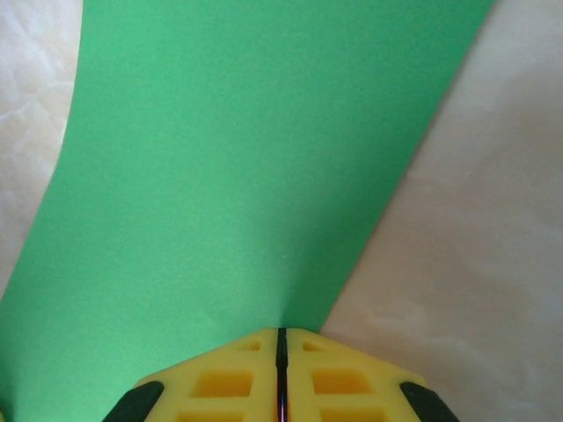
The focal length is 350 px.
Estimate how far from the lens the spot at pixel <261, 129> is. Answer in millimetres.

82mm

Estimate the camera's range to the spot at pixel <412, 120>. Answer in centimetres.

6.7cm

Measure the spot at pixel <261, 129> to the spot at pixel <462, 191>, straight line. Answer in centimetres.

4.5cm

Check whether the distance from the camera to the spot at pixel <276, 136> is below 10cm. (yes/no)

Yes

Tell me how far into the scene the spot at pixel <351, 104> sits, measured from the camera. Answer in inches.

2.8in

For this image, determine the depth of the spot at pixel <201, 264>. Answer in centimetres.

10.0cm

